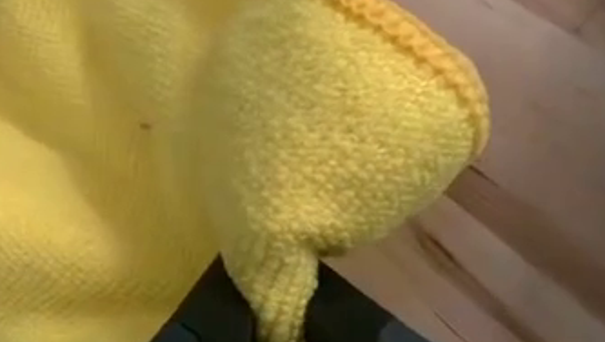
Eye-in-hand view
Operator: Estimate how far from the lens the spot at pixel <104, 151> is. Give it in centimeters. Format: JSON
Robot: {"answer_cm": 13.0}
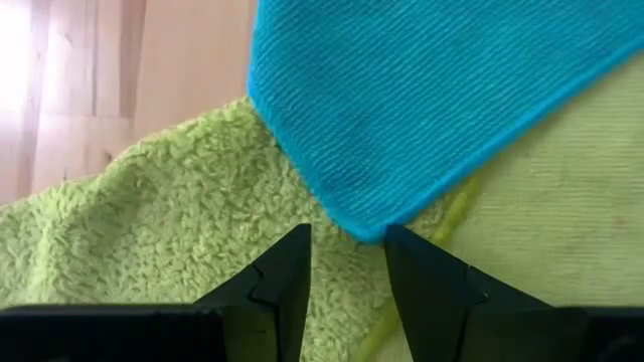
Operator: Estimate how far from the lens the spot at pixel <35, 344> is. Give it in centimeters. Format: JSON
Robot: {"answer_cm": 3.4}
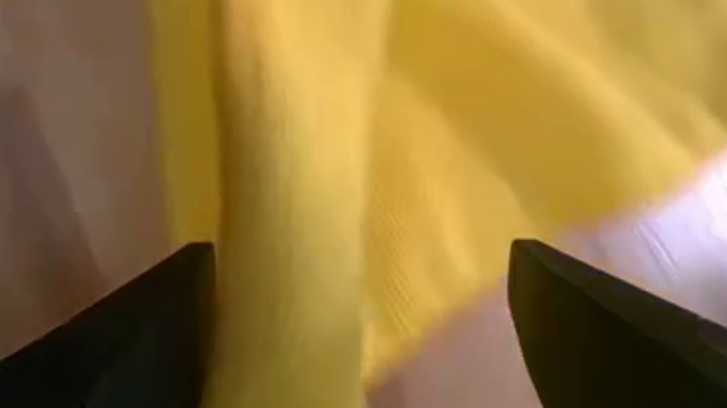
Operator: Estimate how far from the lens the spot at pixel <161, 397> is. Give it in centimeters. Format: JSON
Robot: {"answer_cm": 7.8}
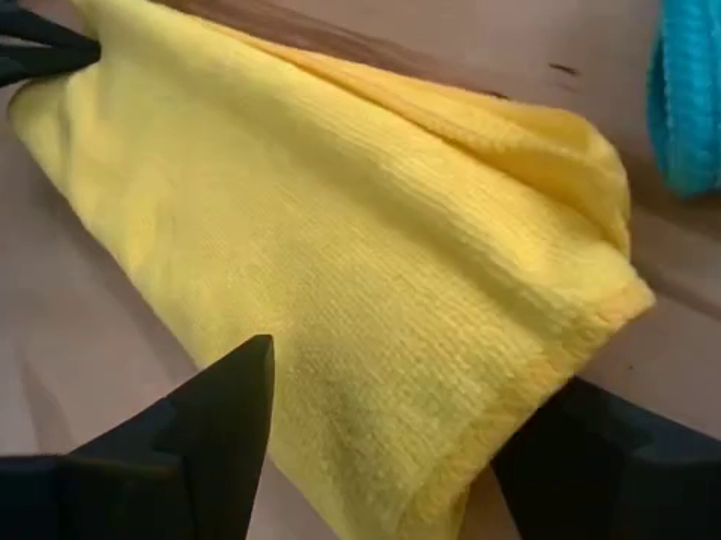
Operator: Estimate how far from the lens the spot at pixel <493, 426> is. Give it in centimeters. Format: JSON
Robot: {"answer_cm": 8.4}
